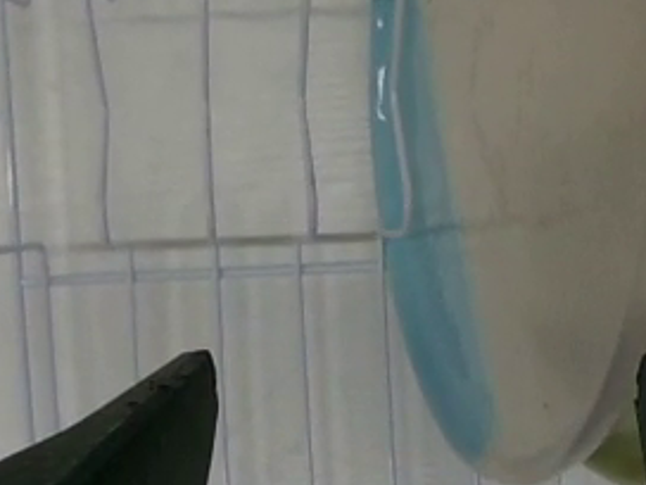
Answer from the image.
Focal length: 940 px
The scene depth at the spot at column 279, row 481 is 36cm.
The spot at column 388, row 291 and the spot at column 609, row 272 are 18cm apart.
The picture puts the spot at column 241, row 139 at a depth of 36cm.
Comparing the spot at column 609, row 272 with the spot at column 257, row 260, the object at greater depth is the spot at column 257, row 260.
